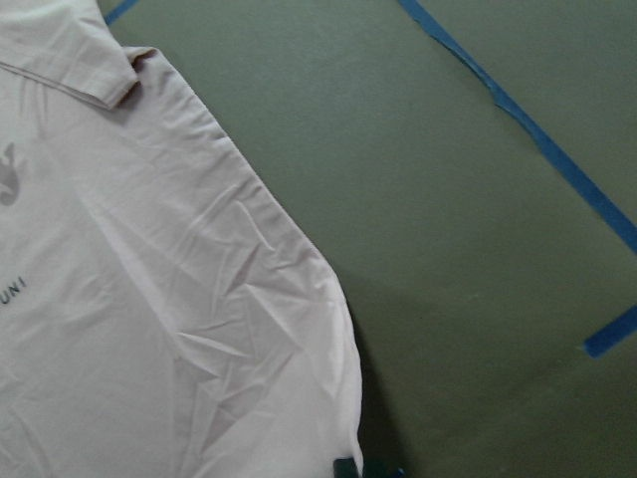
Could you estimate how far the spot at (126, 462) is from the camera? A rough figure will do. Roughly 29 cm
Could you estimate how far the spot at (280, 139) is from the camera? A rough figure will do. Roughly 32 cm
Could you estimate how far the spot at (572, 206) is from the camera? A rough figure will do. Roughly 26 cm
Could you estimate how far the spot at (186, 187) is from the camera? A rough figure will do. Roughly 32 cm
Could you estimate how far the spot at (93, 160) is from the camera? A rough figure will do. Roughly 35 cm
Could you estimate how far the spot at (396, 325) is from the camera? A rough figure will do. Roughly 27 cm
